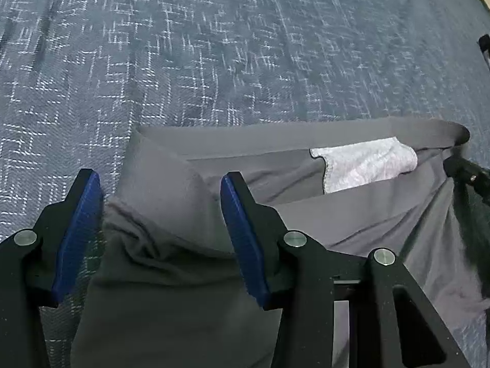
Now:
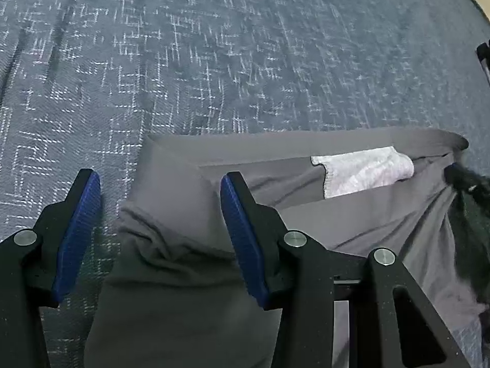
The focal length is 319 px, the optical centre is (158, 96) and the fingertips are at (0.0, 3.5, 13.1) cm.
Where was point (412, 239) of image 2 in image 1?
[416, 234]
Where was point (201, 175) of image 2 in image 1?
[191, 169]
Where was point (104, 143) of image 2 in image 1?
[91, 136]
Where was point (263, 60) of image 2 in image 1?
[260, 48]
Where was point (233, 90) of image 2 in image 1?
[228, 79]
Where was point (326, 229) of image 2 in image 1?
[324, 225]
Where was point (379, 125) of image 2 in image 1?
[380, 115]
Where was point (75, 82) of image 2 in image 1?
[61, 72]
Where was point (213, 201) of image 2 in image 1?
[205, 197]
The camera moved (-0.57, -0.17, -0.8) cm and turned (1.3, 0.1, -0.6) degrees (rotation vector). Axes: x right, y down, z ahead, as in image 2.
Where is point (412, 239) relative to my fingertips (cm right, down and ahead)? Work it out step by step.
In image 1: (416, 234)
Lens distortion: too large to triangulate
Depth by eye ≈ 16.5 cm
Right of the camera ≈ 19.3 cm
Down from the camera ≈ 10.9 cm
From the fingertips = (right, down, depth) - fingertips = (19.3, 10.9, 16.5) - (0.0, 3.5, 13.1) = (19.3, 7.4, 3.4) cm
Would closing now pinch that exact spot? no
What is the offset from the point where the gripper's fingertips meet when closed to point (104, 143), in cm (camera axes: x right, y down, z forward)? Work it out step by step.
In image 1: (91, 136)
Lens distortion: small
With the camera's turn undone = (91, 136) rotated by (-1.3, -0.1, 0.6) degrees = (90, 143)
Disparity in x = 90 - 104 = -14 px
Pixels from centre = 90 - 158 = -68 px
Depth = (focal length · move right - pixels from centre · move ahead) / disparity = (319 · (-0.57) - (-68) · (-0.8)) / (-14) = (-181.83 - 54.4) / (-14) = -236.23 / (-14) = 16.9 cm
Right of the camera = (x - centre x) · depth / focal length = (104 - 158) · 16.9 / 319 = -2.9 cm
Down from the camera = (y - centre y) · depth / focal length = (143 - 96) · 16.9 / 319 = 2.5 cm
From the fingertips = (right, down, depth) - fingertips = (-2.9, 2.5, 16.9) - (0.0, 3.5, 13.1) = (-2.9, -1.0, 3.8) cm
Would closing now pinch that exact spot? no
